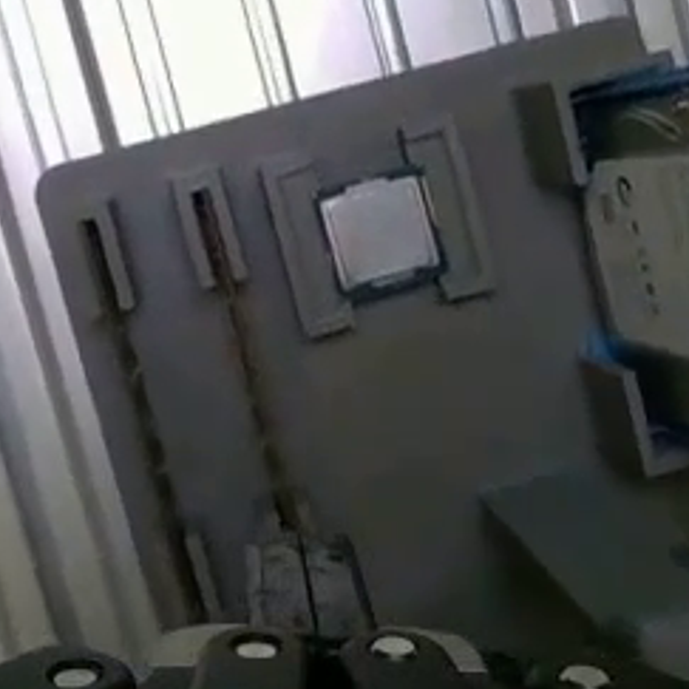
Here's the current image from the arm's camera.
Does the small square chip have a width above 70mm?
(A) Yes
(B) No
(B)
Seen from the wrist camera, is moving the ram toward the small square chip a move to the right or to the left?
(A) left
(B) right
(B)
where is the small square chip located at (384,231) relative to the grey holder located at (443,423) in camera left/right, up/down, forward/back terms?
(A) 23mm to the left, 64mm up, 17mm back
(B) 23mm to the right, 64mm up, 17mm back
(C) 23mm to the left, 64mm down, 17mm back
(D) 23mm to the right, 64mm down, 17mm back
(A)
